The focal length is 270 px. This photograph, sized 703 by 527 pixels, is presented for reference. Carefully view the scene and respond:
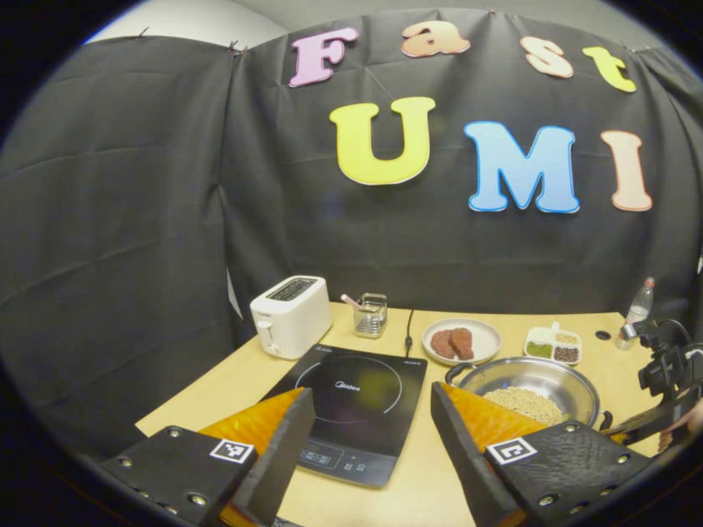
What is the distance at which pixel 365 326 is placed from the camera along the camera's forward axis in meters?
0.746

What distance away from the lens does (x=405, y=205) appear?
2.697 ft

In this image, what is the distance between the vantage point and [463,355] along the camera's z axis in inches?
22.70

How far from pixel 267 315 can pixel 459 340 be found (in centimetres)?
49.8

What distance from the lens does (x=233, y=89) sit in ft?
3.008

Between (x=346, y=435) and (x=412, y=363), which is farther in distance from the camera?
(x=412, y=363)

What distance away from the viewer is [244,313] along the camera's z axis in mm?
1198

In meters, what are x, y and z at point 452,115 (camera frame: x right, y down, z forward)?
(0.308, -0.532, 0.672)

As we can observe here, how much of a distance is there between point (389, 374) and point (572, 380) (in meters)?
0.411

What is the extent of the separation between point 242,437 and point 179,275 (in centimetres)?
98.6

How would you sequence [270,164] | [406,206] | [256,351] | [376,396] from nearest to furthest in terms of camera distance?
[376,396] → [256,351] → [406,206] → [270,164]

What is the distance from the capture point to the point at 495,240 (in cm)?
75.3

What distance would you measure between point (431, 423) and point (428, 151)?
0.813 m

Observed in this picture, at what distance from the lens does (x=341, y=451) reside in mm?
323

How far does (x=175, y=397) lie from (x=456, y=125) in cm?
116.3

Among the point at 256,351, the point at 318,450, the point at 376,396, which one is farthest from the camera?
the point at 256,351

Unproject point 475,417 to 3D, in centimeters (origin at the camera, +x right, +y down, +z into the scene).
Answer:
(5.7, 8.5, 9.8)

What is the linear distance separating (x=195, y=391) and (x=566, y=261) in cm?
116.7

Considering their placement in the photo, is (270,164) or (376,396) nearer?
(376,396)

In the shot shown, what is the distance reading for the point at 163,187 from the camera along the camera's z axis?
77.5 centimetres

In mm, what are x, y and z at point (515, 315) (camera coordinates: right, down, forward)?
(544, 200, 755)

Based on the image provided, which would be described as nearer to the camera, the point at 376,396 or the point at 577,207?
the point at 376,396

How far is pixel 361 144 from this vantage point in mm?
800
